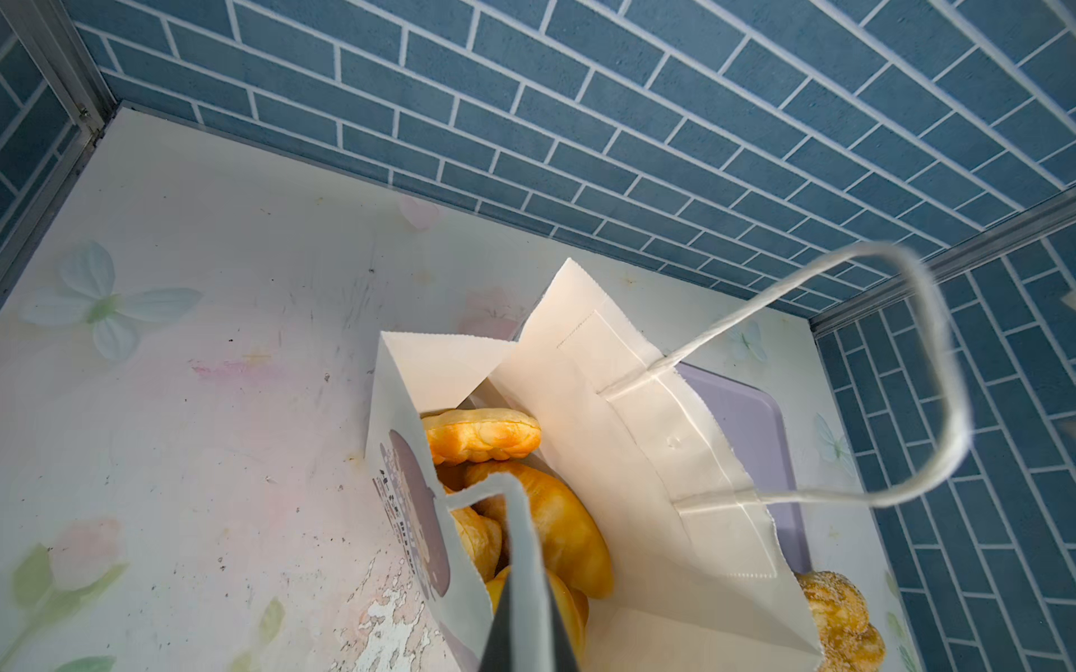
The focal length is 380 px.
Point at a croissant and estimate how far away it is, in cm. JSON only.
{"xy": [479, 435], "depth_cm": 25.2}
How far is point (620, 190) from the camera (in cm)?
56.1
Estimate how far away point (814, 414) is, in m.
0.733
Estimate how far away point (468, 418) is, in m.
0.254
